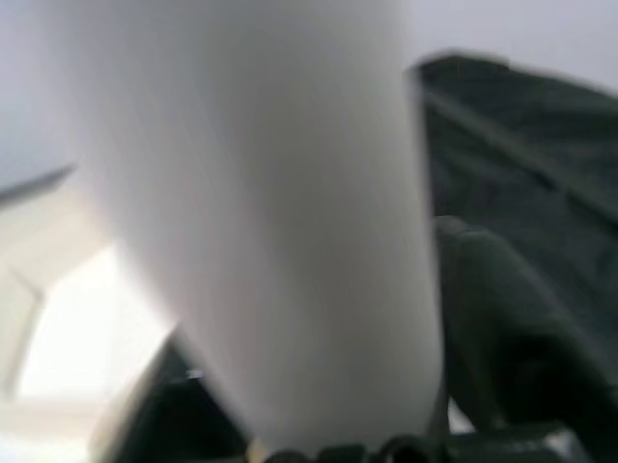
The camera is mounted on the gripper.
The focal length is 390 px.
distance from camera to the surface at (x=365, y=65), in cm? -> 6.3
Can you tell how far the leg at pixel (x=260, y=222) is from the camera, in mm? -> 64
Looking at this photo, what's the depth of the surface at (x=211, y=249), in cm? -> 6.5
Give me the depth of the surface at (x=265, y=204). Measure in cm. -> 6.4
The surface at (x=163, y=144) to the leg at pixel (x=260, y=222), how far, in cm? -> 1.9
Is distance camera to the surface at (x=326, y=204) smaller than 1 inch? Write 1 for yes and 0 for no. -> 0
